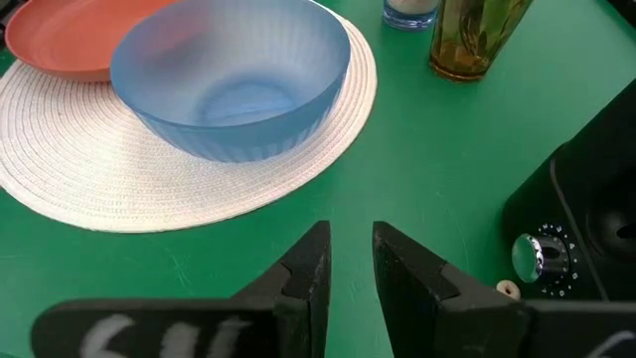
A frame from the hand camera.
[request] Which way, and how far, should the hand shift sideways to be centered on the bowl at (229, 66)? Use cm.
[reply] left: 9.9 centimetres
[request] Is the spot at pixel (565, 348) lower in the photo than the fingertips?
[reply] yes
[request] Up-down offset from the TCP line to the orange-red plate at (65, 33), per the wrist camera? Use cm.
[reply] up: 8.5 centimetres
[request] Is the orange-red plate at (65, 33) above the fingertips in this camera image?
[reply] yes
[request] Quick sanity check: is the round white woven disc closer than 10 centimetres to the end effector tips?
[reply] no
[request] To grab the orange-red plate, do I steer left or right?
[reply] left
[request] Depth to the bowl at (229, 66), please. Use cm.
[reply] 31.2 centimetres
